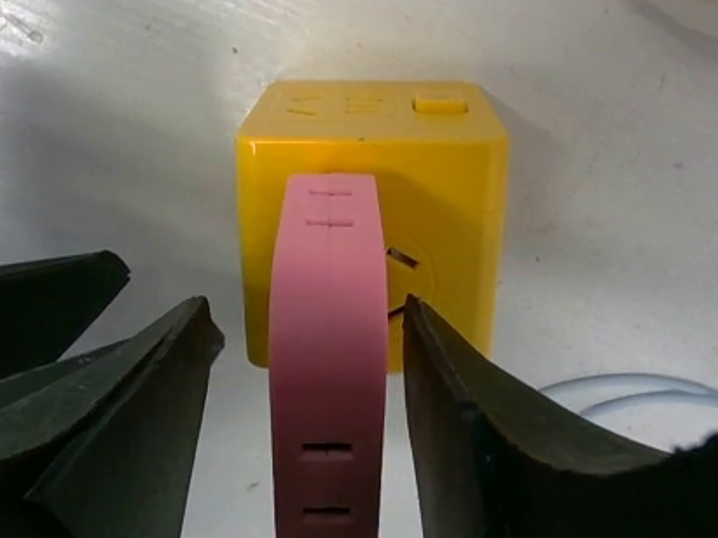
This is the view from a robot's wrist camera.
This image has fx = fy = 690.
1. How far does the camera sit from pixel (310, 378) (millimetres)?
about 95 millimetres
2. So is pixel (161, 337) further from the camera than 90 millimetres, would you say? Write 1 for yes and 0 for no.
1
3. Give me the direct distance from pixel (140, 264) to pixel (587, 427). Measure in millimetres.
about 171 millimetres
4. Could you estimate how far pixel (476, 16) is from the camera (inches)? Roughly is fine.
about 7 inches
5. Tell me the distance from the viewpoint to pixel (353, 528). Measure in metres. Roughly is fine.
about 0.11 metres
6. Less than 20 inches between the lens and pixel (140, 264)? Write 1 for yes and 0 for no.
1
